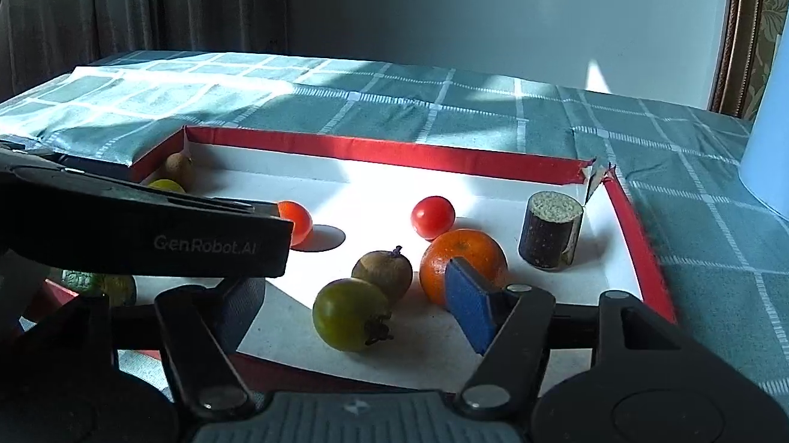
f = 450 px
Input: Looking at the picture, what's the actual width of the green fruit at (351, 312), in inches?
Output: It measures about 1.3 inches.
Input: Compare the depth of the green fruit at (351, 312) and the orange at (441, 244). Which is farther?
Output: The orange is further away.
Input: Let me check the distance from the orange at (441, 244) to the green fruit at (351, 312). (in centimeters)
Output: Around 6.2 centimeters.
